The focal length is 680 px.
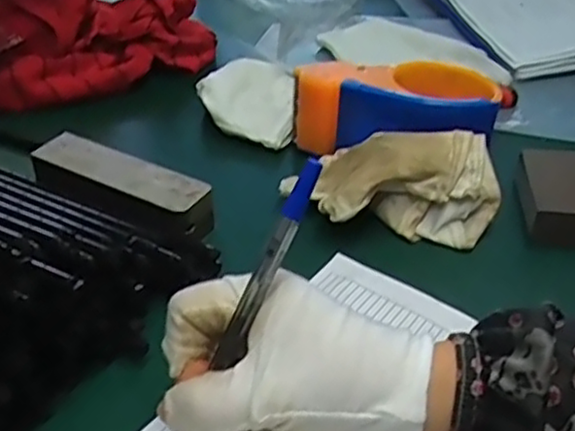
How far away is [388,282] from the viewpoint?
37.7cm

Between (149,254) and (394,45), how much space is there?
1.265 ft

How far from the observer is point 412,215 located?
16.19 inches

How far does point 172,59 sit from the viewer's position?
579 mm

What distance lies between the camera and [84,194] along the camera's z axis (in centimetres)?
42.6

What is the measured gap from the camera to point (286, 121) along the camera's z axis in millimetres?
491

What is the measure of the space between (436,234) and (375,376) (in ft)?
0.558

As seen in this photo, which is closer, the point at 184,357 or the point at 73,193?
the point at 184,357

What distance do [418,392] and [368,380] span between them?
0.019 m

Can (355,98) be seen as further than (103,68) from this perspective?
No

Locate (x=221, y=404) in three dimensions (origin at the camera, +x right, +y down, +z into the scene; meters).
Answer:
(-0.025, 0.071, 0.257)

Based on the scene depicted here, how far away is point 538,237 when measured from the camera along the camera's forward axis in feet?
1.317

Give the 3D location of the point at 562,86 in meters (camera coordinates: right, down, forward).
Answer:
(0.239, -0.112, 0.584)

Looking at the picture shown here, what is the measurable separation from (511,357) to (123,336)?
18.1 cm

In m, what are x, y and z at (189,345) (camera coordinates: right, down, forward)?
(-0.040, 0.053, 0.279)

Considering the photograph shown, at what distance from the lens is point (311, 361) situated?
0.837ft

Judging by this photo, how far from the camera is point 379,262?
0.419 m

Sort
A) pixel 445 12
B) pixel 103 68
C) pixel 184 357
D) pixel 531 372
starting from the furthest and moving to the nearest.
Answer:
pixel 445 12 → pixel 103 68 → pixel 184 357 → pixel 531 372

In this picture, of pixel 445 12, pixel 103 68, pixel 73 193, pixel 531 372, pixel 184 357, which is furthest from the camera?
pixel 445 12

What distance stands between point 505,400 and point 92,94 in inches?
16.51

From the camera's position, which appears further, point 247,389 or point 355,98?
point 355,98

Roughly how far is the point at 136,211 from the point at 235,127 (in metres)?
0.120

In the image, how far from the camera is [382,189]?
41.1 centimetres
